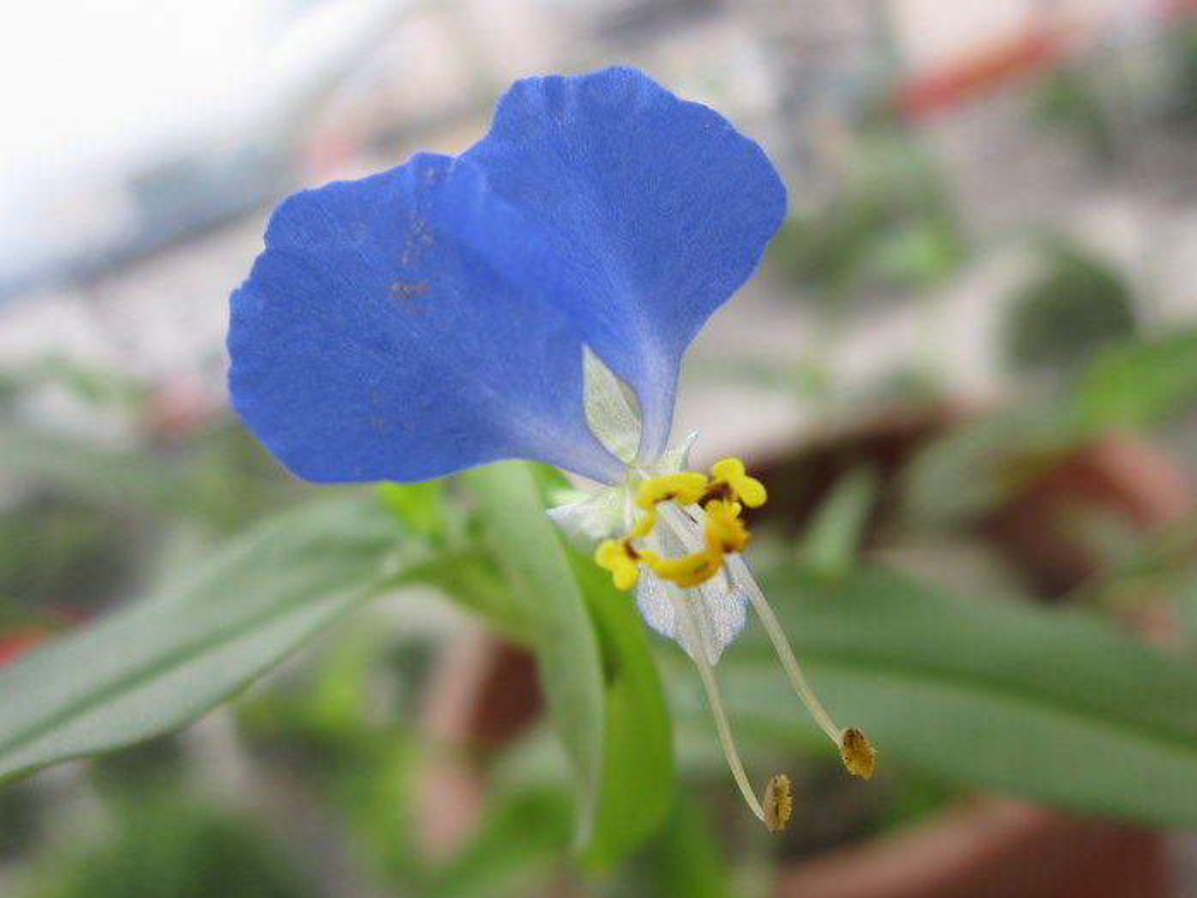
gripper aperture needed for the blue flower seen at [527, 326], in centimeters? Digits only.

2.0

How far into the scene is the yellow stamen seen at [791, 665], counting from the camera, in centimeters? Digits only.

6.8

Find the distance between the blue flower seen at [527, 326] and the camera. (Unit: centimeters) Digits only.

6.6

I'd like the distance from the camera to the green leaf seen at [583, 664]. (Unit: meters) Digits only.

0.068

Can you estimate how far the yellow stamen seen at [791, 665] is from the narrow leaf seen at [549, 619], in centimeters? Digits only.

1.0

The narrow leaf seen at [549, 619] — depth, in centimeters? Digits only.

7.1

